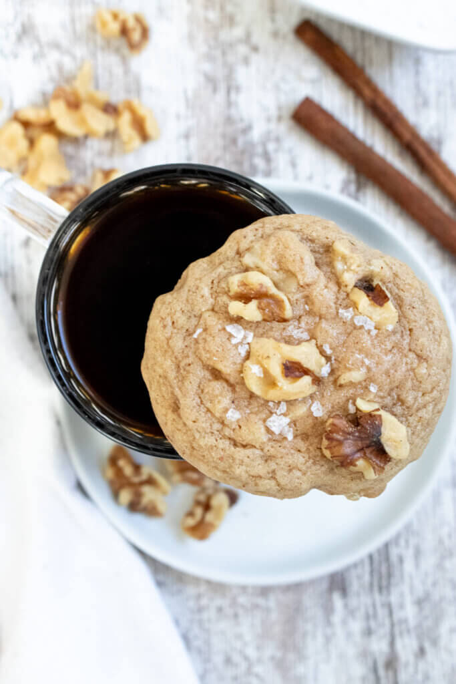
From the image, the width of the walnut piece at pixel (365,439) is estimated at 2 cm.
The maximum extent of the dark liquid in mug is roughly 7 cm.
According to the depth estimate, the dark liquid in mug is 30 cm from the camera.
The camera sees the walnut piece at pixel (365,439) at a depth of 24 cm.
